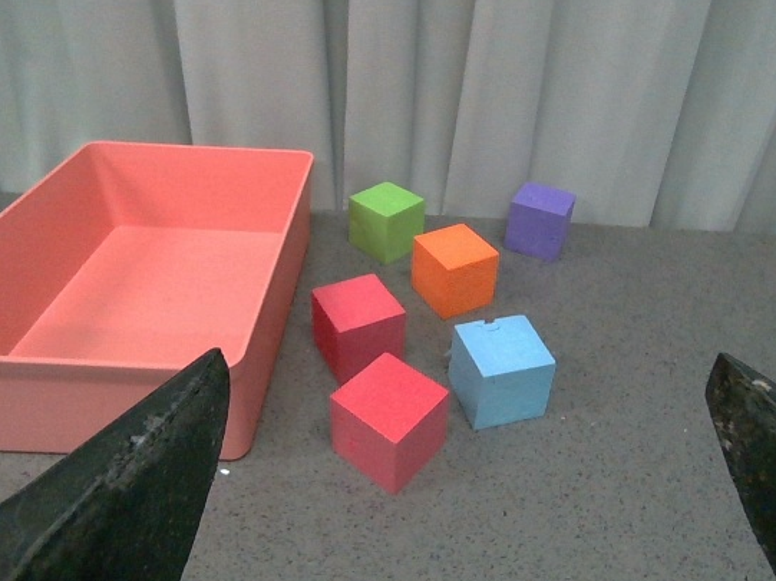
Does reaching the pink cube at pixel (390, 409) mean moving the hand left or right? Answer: left
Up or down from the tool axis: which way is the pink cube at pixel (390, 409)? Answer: down
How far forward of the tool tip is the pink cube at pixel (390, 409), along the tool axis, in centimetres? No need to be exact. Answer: 20
